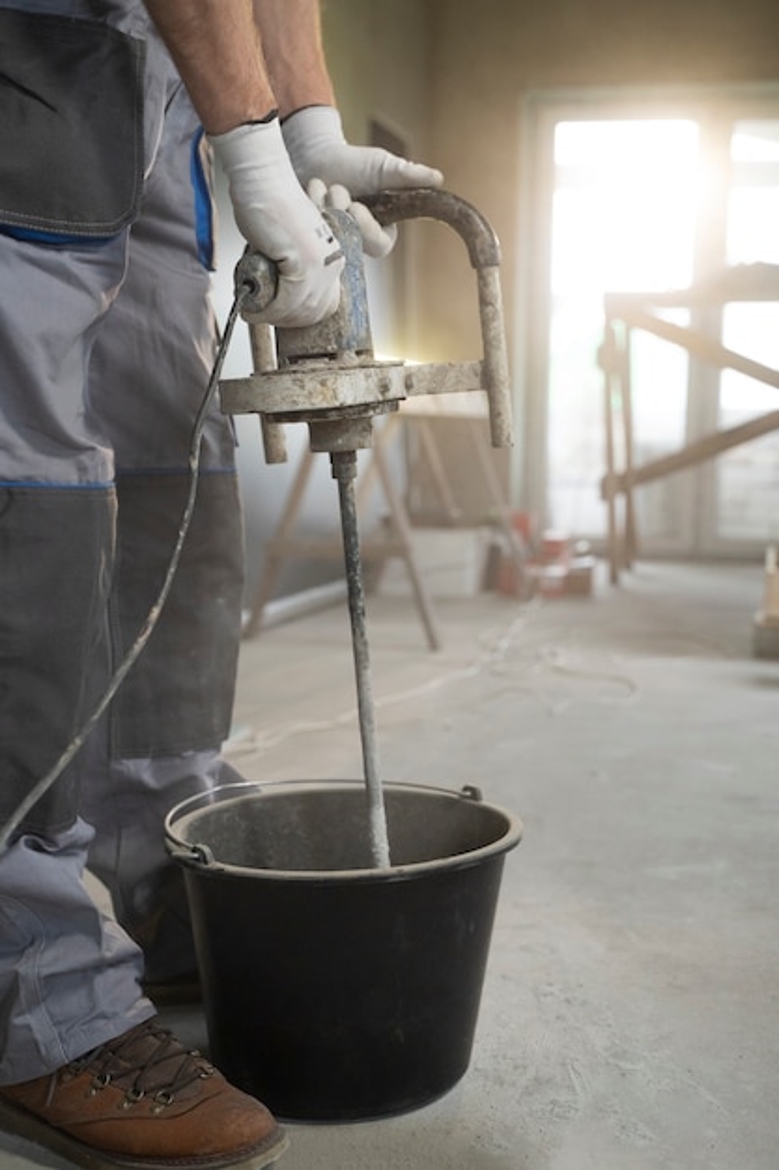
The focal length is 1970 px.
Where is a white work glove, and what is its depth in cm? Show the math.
Pixel: (281, 223)
Opposite edges: (241, 126), (320, 320)
Size in the image = √((320 − 241)² + (320 − 126)²) = 209 px
Real size ≈ 18.2 cm
Distance = focal length × real size / size in the image = 1970 × 18.2 / 209 = 171.6 cm
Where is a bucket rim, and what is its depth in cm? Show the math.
Pixel: (322, 877)
Opposite edges: (165, 832), (520, 836)
Size in the image = √((520 − 165)² + (836 − 832)²) = 355 px
Real size ≈ 31.9 cm
Distance = focal length × real size / size in the image = 1970 × 31.9 / 355 = 177.0 cm
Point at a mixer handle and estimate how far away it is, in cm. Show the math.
Pixel: (484, 277)
Opposite edges: (426, 187), (512, 442)
Size in the image = √((512 − 426)² + (442 − 187)²) = 269 px
Real size ≈ 24.9 cm
Distance = focal length × real size / size in the image = 1970 × 24.9 / 269 = 182.4 cm
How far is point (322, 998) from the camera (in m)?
1.769
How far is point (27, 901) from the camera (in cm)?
173.2
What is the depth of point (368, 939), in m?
1.752
